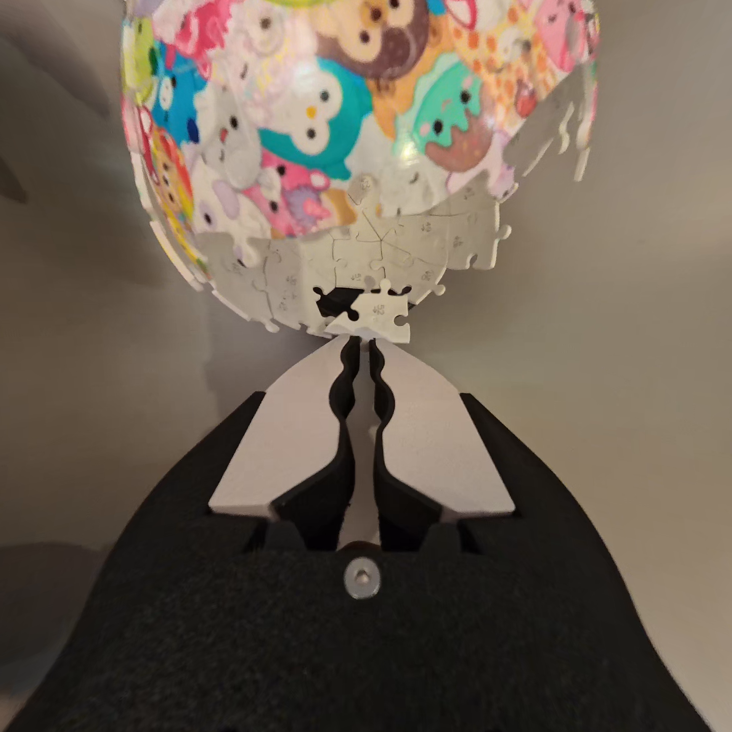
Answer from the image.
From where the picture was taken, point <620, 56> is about 0.167 m away.
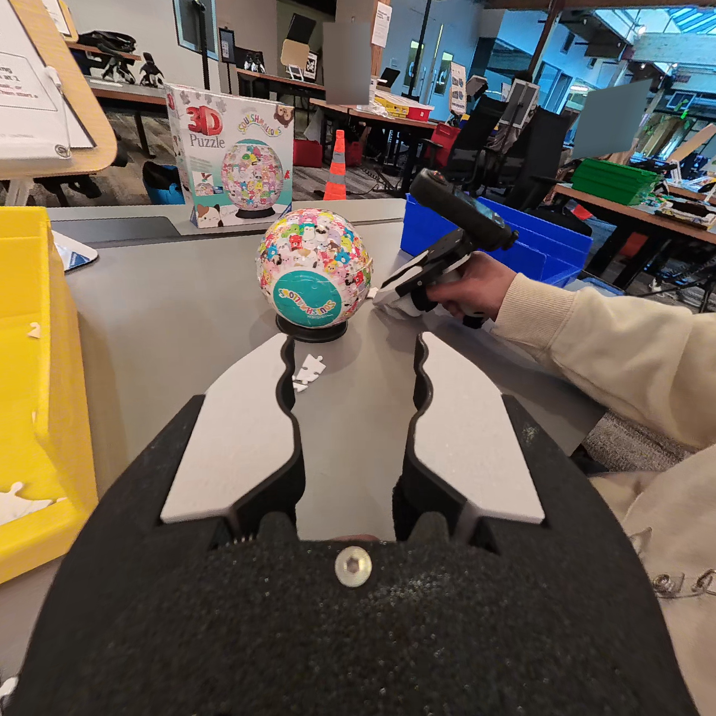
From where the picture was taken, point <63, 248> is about 0.400 m away.
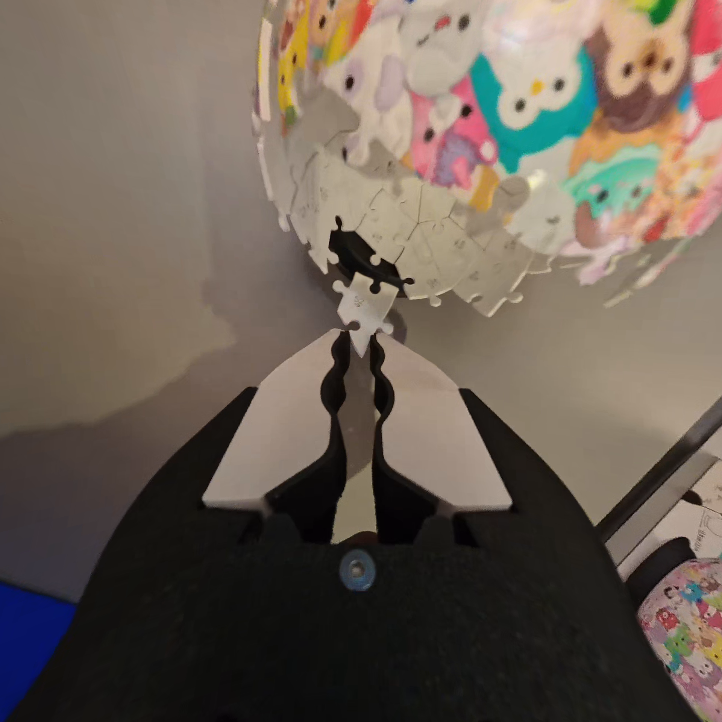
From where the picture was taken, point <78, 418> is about 0.166 m away.
